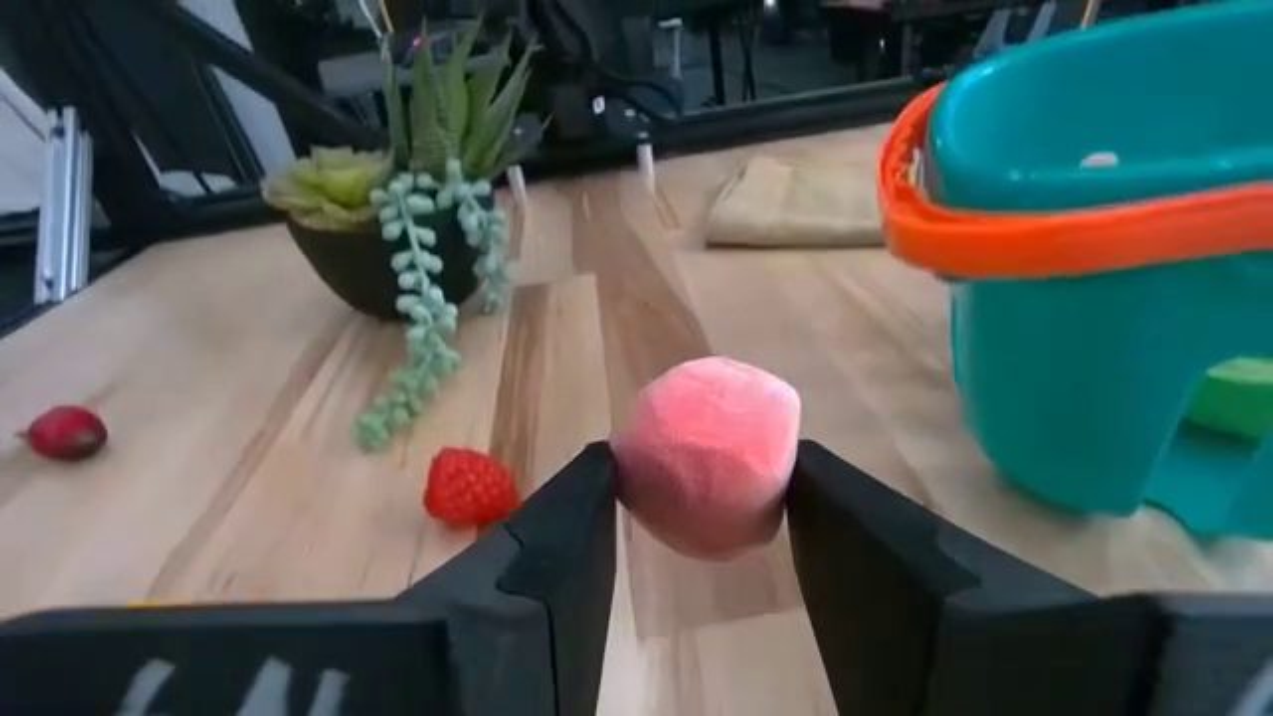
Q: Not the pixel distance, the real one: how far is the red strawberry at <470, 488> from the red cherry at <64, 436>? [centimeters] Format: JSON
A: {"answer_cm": 18.5}
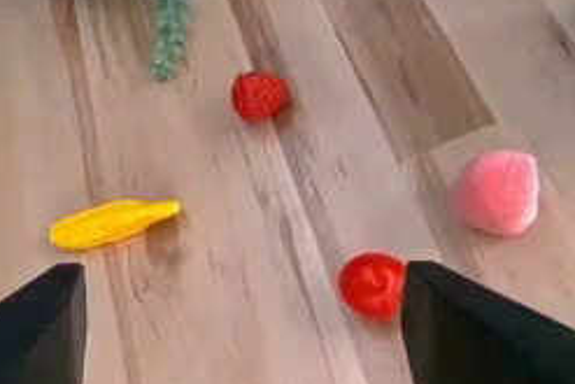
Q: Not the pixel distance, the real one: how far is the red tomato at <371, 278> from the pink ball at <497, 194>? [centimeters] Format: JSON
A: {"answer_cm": 5.4}
